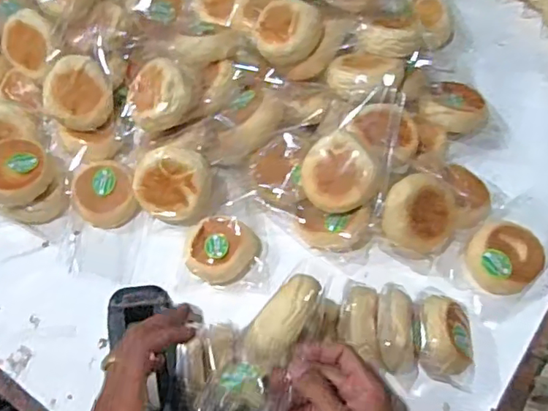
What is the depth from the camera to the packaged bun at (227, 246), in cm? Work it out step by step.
Edge pixels: (185, 251), (260, 250)
True size across the view ≈ 9.9 cm
Size in pixels = sqrt((260 - 185)^2 + (251 - 250)^2) = 75 px
Focal length ≈ 540 px
Depth = focal length * true size / size in pixels = 540 * 9.9 / 75 = 71.3 cm
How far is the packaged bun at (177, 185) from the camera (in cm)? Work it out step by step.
Edge pixels: (132, 184), (212, 184)
True size across the view ≈ 10.7 cm
Size in pixels = 212 - 132 = 80 px
Depth = focal length * true size / size in pixels = 540 * 10.7 / 80 = 72.2 cm
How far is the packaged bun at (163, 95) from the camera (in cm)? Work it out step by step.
Edge pixels: (159, 57), (159, 133)
True size across the view ≈ 10.1 cm
Size in pixels = 133 - 57 = 76 px
Depth = focal length * true size / size in pixels = 540 * 10.1 / 76 = 71.8 cm
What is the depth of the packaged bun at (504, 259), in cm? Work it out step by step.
Edge pixels: (463, 257), (545, 257)
True size across the view ≈ 10.7 cm
Size in pixels = 545 - 463 = 82 px
Depth = focal length * true size / size in pixels = 540 * 10.7 / 82 = 70.5 cm
